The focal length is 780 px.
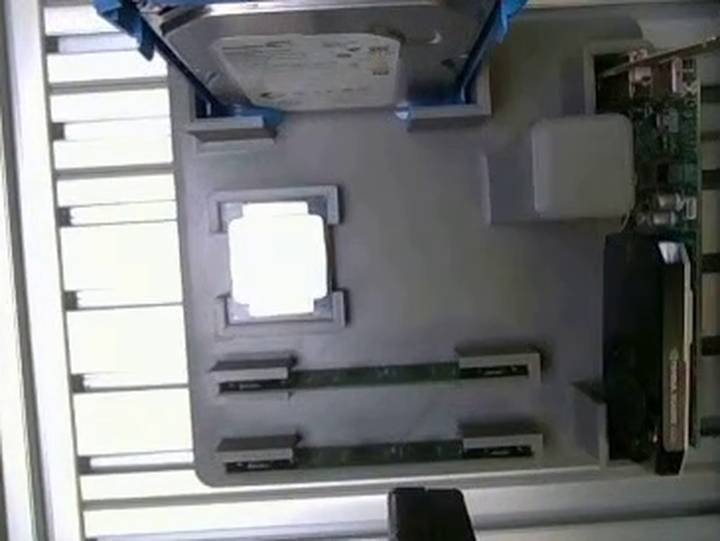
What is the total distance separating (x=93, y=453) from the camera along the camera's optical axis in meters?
0.373

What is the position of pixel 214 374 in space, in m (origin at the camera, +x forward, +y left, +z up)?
(0.338, 0.063, -0.045)

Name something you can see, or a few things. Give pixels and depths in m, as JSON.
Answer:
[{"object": "ram", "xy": [379, 370], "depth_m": 0.358}, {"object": "grey tray", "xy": [387, 216], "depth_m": 0.356}, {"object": "slatted table", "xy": [133, 530], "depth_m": 0.376}]

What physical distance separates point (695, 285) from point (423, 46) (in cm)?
13.2

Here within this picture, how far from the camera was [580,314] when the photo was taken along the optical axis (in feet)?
1.167

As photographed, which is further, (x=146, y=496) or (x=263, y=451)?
(x=146, y=496)

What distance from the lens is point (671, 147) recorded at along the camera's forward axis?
29.1cm

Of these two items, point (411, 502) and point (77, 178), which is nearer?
point (411, 502)

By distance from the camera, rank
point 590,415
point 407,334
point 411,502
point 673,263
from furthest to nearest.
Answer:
point 407,334 > point 590,415 > point 673,263 > point 411,502

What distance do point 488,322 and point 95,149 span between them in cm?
20.1

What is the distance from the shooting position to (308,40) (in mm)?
237

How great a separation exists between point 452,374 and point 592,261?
82 millimetres

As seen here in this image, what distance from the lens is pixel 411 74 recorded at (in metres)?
0.287

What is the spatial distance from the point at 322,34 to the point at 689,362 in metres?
0.177

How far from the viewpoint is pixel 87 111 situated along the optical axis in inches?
14.38

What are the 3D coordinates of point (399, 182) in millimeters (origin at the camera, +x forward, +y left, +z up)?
(355, -18, 40)

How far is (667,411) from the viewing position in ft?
0.945

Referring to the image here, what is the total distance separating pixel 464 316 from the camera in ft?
1.174
